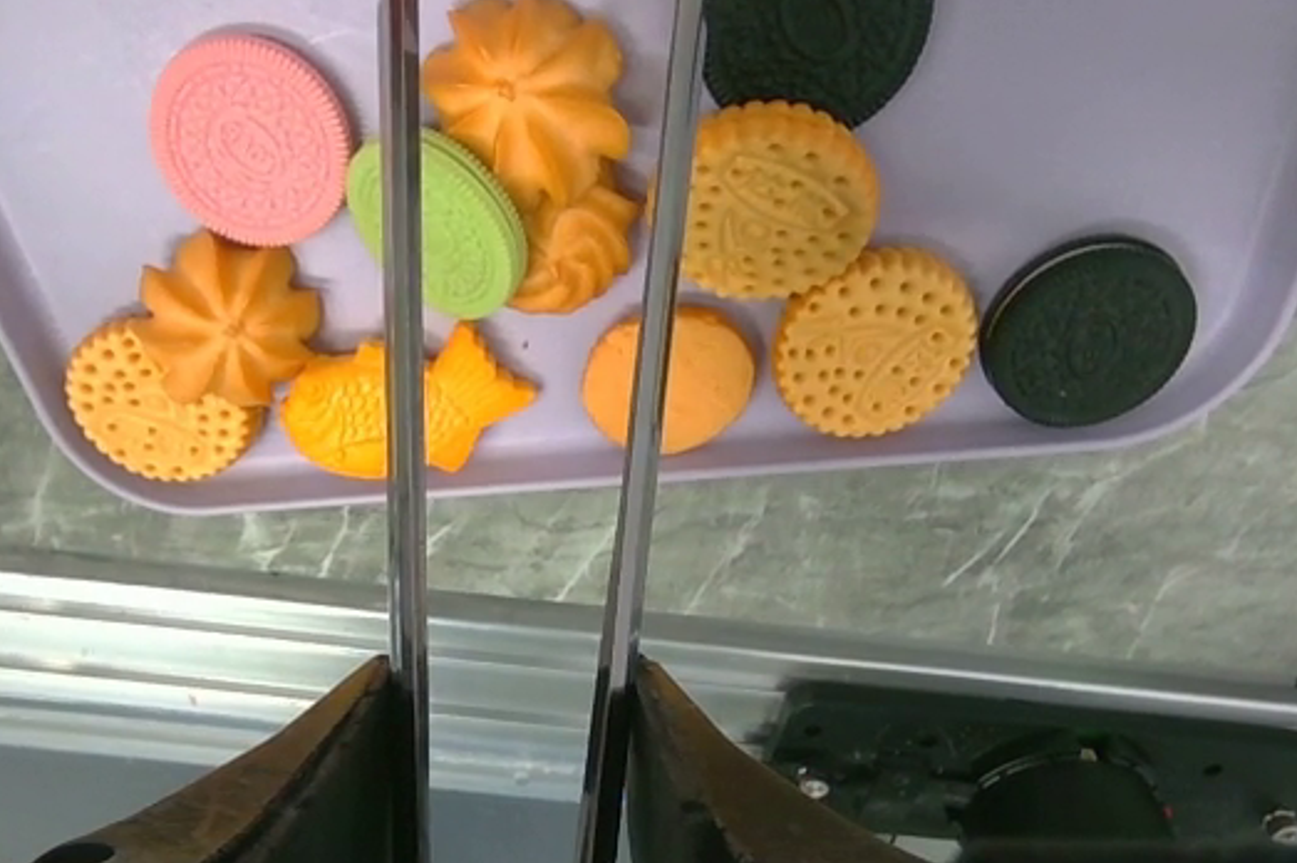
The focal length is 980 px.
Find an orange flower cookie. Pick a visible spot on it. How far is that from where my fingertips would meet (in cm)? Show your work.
Where the fingertips would meet: at (510, 682), depth ≈ 14.9 cm
Orange flower cookie: at (871, 353), depth ≈ 23.3 cm
Forward = object depth - fingertip depth = 23.3 - 14.9 = 8.4 cm
Right of the fingertips ≈ 8.3 cm
Down from the fingertips ≈ -6.8 cm
Distance = √(forward² + right² + down²) = √(8.4² + 8.3² + (-6.8)²) = 13.6 cm
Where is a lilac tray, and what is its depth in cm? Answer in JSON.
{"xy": [1077, 100], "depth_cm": 20.5}
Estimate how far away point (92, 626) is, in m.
0.326
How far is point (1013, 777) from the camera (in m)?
0.324
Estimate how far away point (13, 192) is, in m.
0.228
